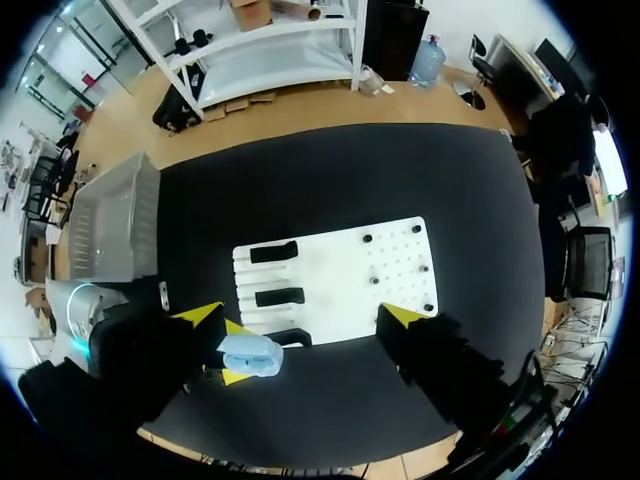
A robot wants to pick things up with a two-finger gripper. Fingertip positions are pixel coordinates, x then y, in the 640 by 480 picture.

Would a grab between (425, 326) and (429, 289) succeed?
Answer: Yes

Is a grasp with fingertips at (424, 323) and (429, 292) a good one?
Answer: Yes

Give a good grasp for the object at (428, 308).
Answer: [[424, 319], [432, 296]]

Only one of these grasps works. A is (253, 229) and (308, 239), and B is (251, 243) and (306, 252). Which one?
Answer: B

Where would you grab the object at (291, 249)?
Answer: [[275, 239], [279, 269]]

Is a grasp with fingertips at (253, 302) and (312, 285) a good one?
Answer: Yes

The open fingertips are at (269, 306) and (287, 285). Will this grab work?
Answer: No

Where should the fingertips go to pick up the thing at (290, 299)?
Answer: [[280, 281], [285, 310]]

